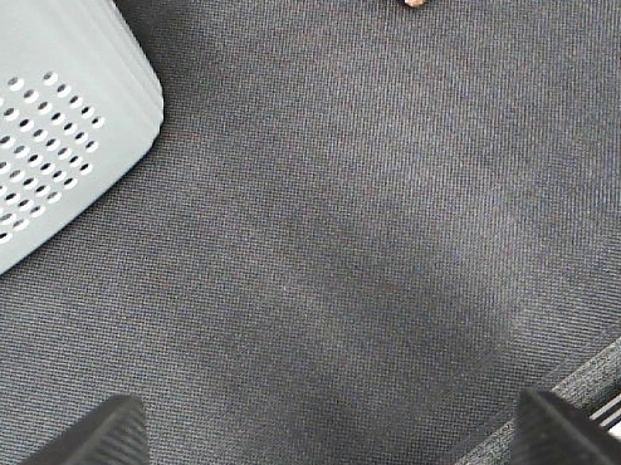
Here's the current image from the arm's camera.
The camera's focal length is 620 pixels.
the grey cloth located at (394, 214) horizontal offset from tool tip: 3.7 cm right
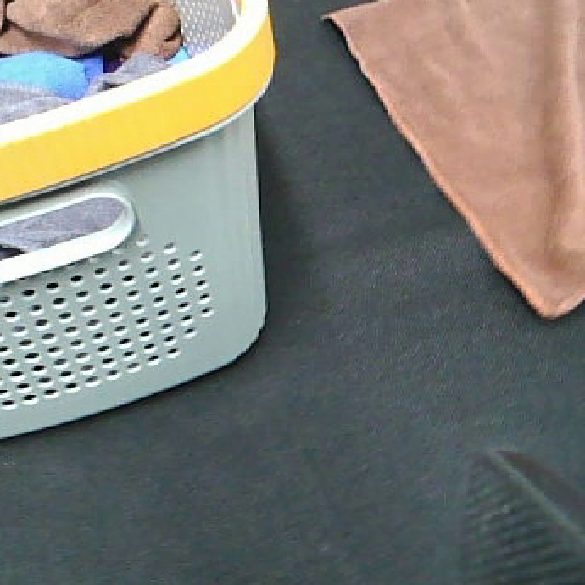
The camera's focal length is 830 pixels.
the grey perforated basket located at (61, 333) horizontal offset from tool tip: 6.4 cm left
